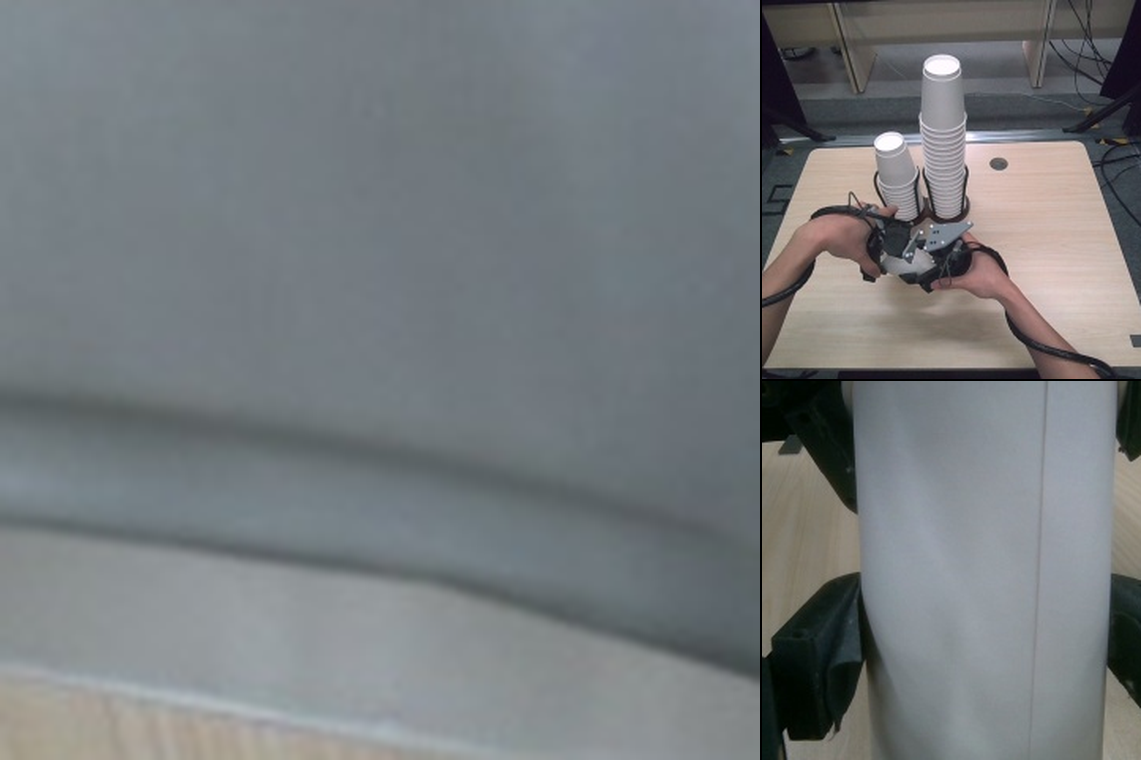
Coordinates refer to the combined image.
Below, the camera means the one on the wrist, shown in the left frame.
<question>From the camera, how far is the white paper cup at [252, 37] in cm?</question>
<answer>5.1 cm</answer>
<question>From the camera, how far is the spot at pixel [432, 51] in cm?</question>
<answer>5.3 cm</answer>
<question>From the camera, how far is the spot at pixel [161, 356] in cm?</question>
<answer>4.6 cm</answer>
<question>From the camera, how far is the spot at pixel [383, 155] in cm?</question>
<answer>5.1 cm</answer>
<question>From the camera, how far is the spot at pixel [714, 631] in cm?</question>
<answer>5.2 cm</answer>
